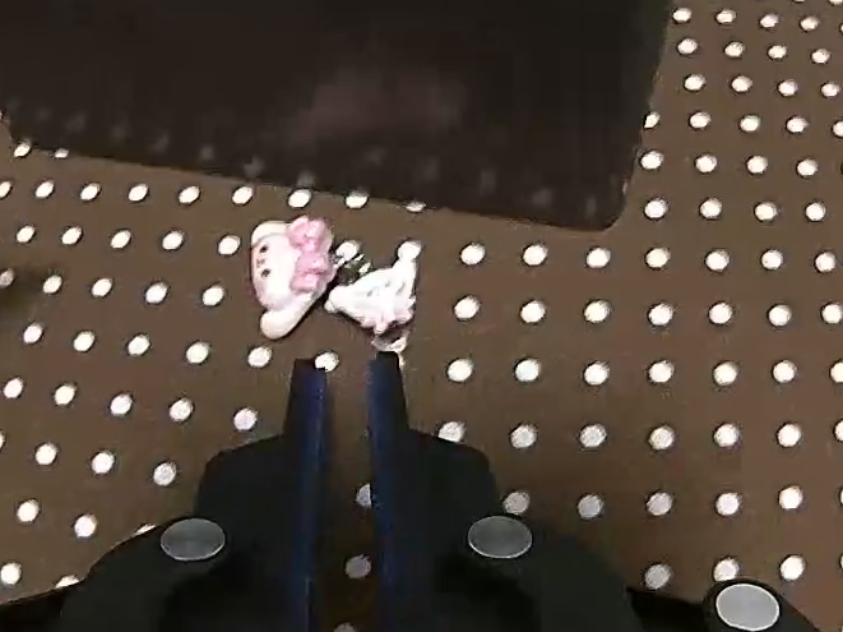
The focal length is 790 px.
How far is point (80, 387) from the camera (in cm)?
14.1
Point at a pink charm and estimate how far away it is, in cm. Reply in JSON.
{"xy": [287, 255], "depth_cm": 14.7}
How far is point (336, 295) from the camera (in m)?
0.14
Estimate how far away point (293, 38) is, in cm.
12.8
